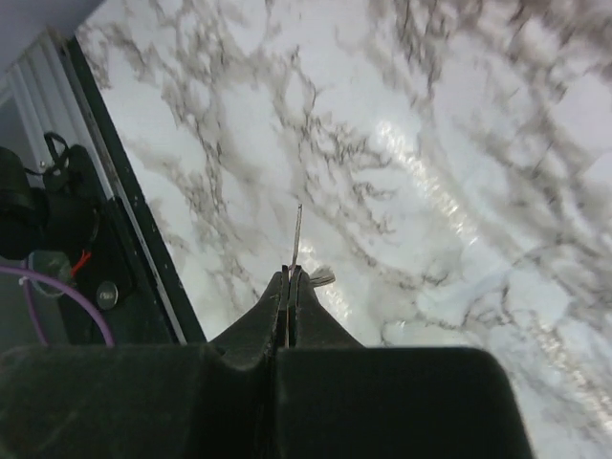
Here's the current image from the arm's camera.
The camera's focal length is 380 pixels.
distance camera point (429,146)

Approx. 29.8 centimeters

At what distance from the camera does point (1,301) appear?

Approx. 46.4 centimeters

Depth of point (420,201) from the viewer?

Approx. 29.6 centimeters

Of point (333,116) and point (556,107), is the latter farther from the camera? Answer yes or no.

No

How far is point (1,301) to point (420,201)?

Approx. 51.4 centimeters

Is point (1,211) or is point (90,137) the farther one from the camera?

Point (90,137)

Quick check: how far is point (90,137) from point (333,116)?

Approx. 30.7 centimeters

